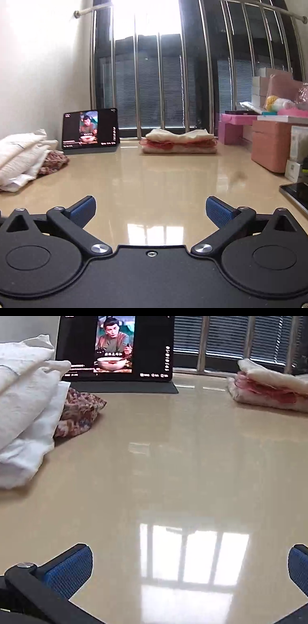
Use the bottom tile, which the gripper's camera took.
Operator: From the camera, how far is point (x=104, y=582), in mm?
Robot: 180 millimetres
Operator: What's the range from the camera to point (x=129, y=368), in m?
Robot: 0.711 metres
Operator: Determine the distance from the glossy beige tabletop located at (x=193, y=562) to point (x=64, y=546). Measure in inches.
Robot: 3.6 inches
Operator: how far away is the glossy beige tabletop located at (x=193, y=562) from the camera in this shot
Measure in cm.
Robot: 19.8 centimetres
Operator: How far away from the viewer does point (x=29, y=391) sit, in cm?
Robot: 33.9 centimetres
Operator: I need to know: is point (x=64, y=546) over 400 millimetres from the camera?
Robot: No
